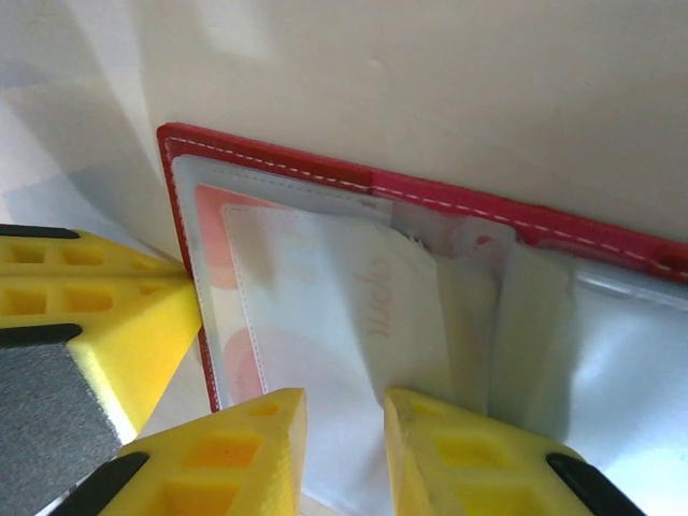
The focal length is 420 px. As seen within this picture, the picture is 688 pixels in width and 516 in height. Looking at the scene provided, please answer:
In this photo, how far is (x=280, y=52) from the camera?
0.074 meters

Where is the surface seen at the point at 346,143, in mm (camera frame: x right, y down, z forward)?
(1, -20, 75)

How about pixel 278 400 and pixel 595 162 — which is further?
pixel 278 400

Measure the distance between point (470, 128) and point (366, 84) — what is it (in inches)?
0.73

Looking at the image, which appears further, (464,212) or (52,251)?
(52,251)

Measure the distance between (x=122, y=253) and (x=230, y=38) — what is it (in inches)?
2.75

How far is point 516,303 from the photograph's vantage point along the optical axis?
0.214ft

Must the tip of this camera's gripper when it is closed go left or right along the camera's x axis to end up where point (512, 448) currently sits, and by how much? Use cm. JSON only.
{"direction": "right", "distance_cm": 2.5}

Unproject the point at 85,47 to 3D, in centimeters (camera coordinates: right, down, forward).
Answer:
(-6.4, -5.3, 10.5)

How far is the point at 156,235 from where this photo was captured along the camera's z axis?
127 mm

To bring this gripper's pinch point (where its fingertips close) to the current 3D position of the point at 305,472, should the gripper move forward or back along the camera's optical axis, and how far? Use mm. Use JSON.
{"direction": "forward", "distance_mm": 30}

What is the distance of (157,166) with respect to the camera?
11.0cm

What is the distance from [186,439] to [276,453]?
0.052 ft

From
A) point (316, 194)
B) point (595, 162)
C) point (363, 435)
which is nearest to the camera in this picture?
point (595, 162)

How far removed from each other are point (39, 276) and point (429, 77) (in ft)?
0.319

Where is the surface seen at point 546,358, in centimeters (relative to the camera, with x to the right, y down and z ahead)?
(3.2, 1.6, 6.5)

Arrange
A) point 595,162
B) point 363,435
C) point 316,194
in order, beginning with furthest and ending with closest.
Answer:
point 363,435, point 316,194, point 595,162

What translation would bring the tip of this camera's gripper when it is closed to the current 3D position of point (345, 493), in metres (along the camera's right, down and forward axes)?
(0.000, 0.032, 0.024)

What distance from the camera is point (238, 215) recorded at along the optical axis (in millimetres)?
92

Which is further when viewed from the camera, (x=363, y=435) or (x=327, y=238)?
(x=363, y=435)

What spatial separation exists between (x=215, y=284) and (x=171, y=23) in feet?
0.195

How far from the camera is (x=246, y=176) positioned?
87mm

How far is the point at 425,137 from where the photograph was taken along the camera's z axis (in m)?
0.067

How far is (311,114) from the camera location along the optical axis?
0.077 meters

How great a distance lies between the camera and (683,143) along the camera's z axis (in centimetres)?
5.0

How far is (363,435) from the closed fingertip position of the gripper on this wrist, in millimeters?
14
